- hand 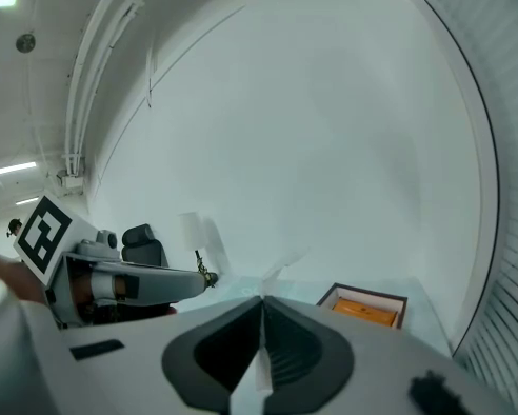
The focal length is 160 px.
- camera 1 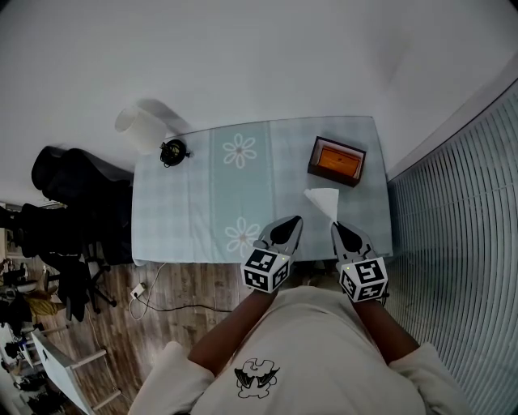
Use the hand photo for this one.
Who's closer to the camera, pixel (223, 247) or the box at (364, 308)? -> the box at (364, 308)
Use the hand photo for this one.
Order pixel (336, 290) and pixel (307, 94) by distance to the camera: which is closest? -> pixel (336, 290)
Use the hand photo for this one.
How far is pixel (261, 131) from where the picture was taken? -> 60 cm
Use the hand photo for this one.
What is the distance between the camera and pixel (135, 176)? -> 121 cm
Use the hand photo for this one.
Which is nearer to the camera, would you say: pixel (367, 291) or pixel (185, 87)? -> pixel (367, 291)
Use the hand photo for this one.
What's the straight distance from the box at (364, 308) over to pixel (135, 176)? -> 172 cm
